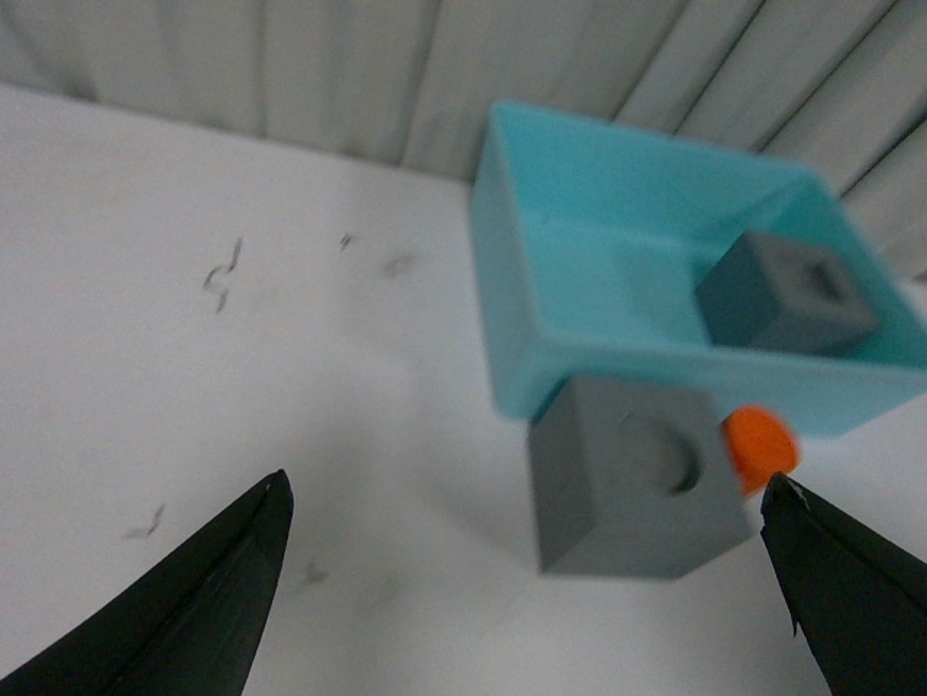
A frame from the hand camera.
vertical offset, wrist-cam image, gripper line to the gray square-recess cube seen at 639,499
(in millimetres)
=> down: 138 millimetres
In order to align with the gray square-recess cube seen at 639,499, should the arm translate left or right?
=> right
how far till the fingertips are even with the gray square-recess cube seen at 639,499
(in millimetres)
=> 138 millimetres
